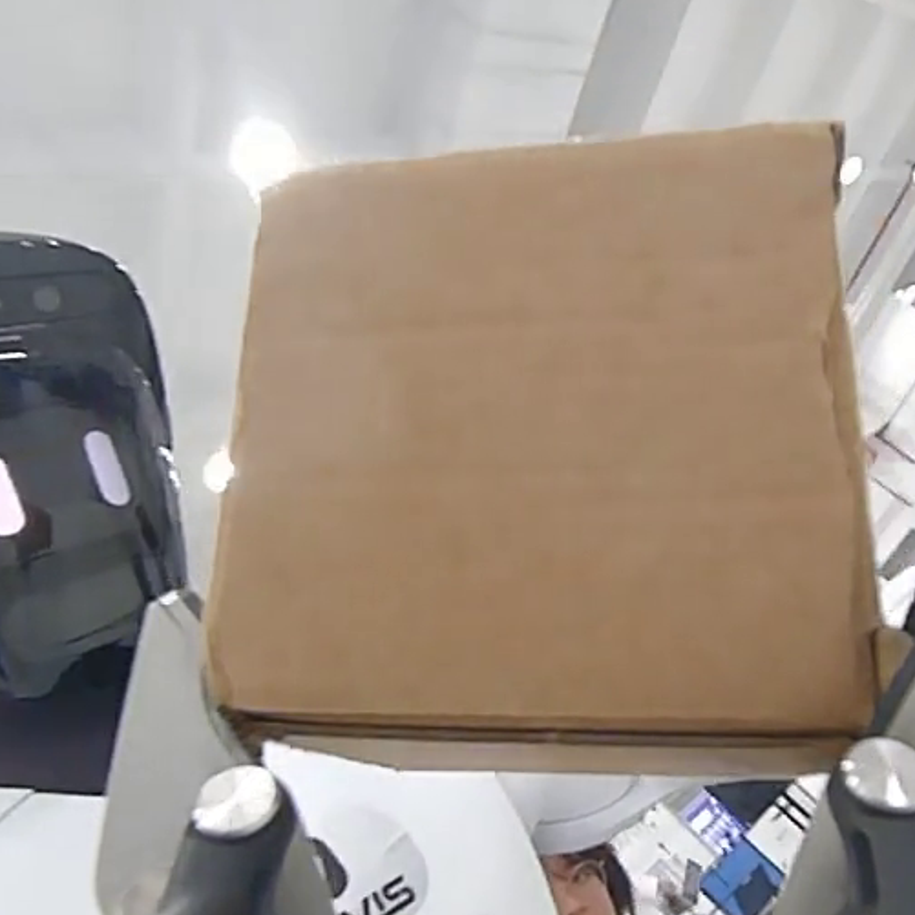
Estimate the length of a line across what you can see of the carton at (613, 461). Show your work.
Actual size ≈ 7.7 cm
Opposite edges: (228, 496), (863, 440)
Size in the image = sqrt((863 - 228)^2 + (496 - 440)^2) = 637 px
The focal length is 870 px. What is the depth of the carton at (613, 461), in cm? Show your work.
Distance = focal length * actual size / size in the image = 870 * 7.7 / 637 = 10.5 cm
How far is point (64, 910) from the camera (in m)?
0.33
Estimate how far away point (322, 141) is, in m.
4.17
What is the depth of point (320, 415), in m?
0.11
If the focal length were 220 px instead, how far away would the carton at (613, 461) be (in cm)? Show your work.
Distance = focal length * actual size / size in the image = 220 * 7.7 / 637 = 2.7 cm
